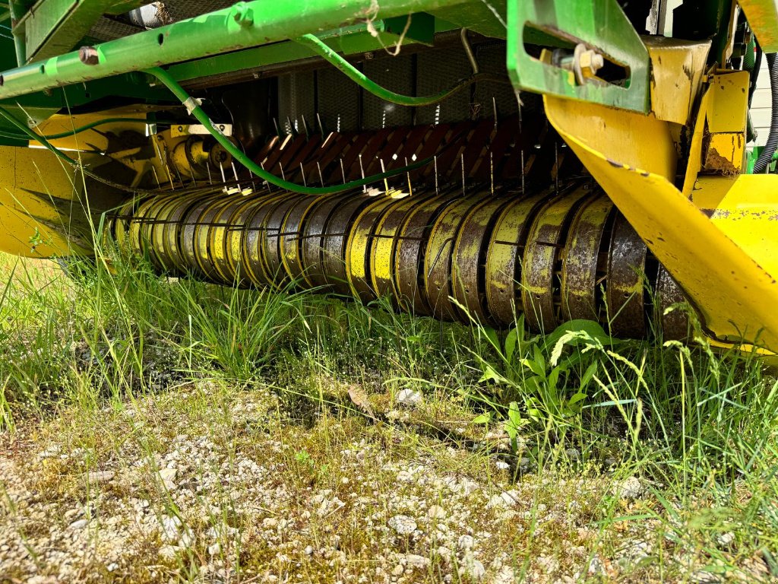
**What gripper opening do I need for the green hydraulic hose at <251, 163> (m)?**
0.02 metres

